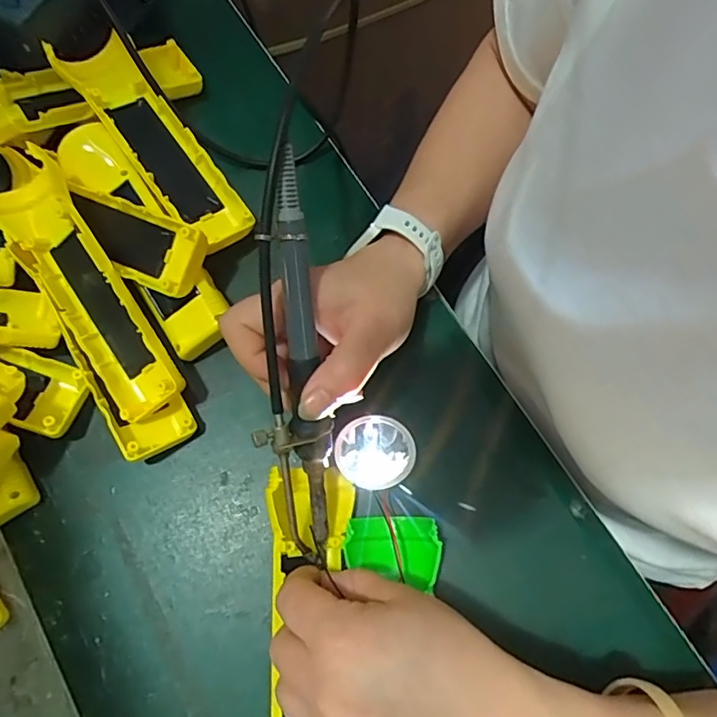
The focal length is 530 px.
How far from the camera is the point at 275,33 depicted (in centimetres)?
64.3

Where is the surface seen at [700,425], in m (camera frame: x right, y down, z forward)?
(0.127, 0.025, 0.196)

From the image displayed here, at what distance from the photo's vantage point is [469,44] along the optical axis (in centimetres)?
83.0

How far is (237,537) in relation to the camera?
30.8cm

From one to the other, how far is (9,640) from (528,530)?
0.297m

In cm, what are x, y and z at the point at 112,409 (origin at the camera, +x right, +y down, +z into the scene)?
(-14.3, 3.0, 30.8)

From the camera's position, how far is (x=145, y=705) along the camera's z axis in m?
0.284

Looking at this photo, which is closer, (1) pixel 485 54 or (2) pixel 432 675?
(2) pixel 432 675

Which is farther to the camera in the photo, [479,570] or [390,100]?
[390,100]

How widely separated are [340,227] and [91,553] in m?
0.253

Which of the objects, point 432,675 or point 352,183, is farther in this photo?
point 352,183

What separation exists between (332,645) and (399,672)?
2.8cm

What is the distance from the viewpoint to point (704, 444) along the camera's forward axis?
0.196 m

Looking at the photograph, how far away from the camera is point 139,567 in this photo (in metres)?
0.302

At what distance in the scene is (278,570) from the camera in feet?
0.899

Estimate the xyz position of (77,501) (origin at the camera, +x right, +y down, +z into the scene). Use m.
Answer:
(-0.166, 0.084, 0.313)

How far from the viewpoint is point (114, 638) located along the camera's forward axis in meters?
0.292

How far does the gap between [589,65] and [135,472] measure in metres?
0.315

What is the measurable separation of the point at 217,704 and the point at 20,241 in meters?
0.286

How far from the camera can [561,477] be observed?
0.320 metres

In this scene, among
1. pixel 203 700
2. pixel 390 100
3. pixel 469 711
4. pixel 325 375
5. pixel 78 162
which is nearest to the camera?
pixel 469 711

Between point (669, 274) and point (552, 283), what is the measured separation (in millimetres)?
50

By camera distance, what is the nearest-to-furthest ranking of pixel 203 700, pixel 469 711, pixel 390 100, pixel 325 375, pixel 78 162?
pixel 469 711
pixel 325 375
pixel 203 700
pixel 78 162
pixel 390 100
